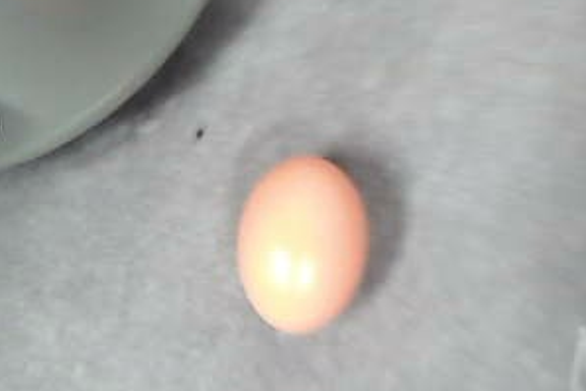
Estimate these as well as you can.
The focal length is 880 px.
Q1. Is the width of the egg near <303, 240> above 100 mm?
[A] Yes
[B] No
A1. B

